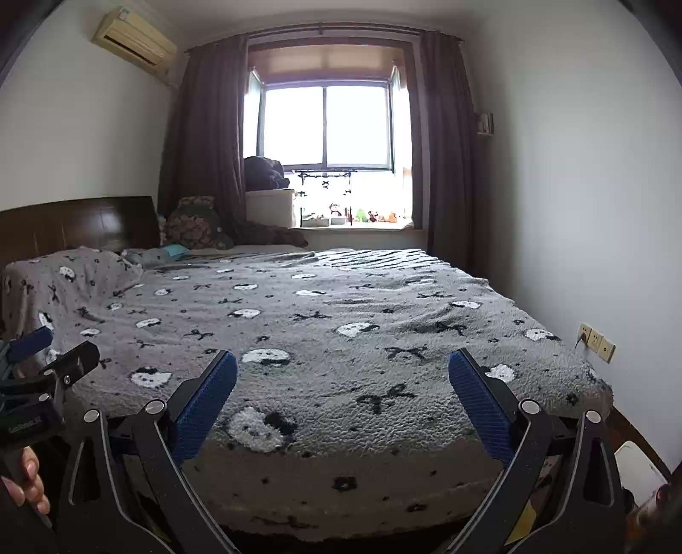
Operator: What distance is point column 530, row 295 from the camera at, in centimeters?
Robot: 134.4 cm
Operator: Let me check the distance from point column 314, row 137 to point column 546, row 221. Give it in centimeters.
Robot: 228.6 cm
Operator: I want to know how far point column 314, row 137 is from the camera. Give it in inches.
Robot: 97.3 in
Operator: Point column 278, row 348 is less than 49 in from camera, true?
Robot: yes
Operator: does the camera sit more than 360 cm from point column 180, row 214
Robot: no
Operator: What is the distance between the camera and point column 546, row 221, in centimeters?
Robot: 115.5 cm
